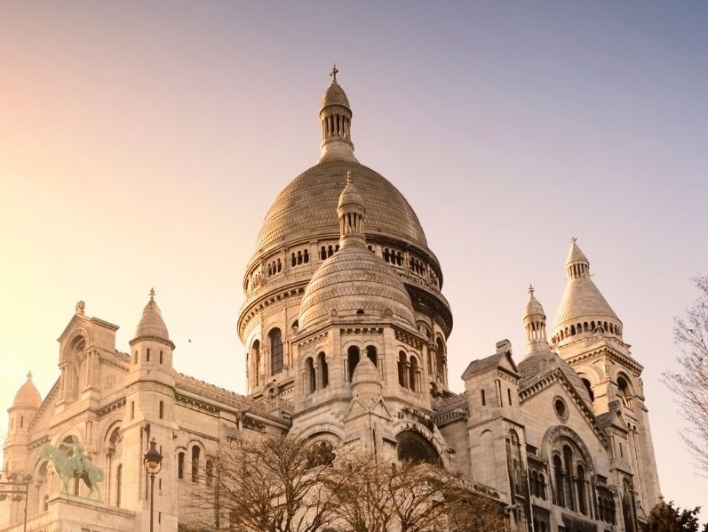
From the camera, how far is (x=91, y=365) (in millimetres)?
57583

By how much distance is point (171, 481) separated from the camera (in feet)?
171

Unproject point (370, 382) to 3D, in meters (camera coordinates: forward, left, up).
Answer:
(54.60, -0.84, -5.82)

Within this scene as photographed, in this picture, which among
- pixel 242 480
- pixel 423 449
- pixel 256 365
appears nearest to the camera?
pixel 242 480

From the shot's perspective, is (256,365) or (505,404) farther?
(256,365)

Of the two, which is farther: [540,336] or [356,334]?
[540,336]

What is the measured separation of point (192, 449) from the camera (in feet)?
180

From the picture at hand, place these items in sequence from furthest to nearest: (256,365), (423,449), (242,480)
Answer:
(256,365) → (423,449) → (242,480)

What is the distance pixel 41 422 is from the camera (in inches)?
2413

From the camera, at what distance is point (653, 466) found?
7557 centimetres

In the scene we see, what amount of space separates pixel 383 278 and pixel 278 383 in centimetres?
1225

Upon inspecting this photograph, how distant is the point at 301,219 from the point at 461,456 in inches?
998

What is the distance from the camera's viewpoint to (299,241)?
253ft

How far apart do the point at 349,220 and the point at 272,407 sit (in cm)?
1362

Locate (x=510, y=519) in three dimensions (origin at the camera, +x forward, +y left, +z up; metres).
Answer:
(55.34, -7.92, -12.80)

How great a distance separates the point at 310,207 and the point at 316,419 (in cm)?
2455

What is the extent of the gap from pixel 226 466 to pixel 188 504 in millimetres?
4000

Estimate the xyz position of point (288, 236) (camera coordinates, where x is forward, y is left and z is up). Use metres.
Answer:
(77.92, 4.65, 2.10)

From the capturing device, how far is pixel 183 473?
5367 centimetres

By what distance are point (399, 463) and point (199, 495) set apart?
969 cm

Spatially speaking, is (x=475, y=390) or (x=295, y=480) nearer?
(x=295, y=480)

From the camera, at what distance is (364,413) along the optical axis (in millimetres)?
52899

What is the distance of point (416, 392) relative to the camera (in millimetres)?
59934
